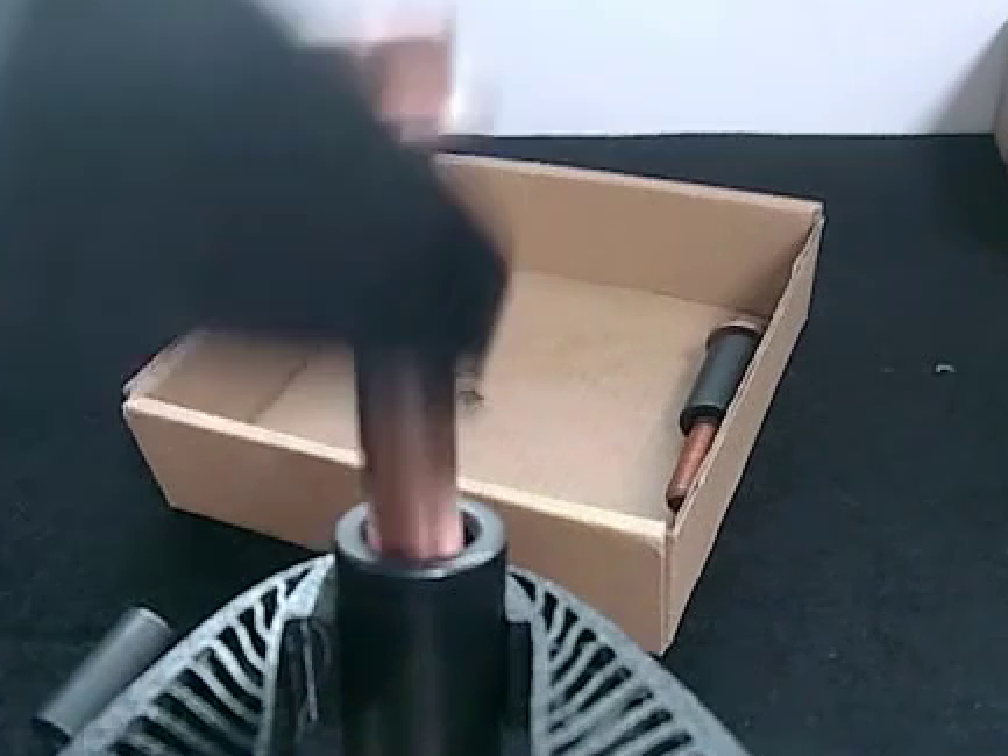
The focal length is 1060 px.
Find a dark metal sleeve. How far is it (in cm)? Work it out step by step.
Pixel: (422, 626)
Edges: (340, 672), (505, 668)
Span in the image = sqrt((505 - 340)**2 + (672 - 668)**2) = 165 px
Actual span ~ 1.9 cm
Distance from the camera = focal length * actual span / span in the image = 1060 * 1.9 / 165 = 12.2 cm
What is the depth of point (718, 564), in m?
0.28
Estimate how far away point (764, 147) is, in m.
0.47
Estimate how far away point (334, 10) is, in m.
0.47
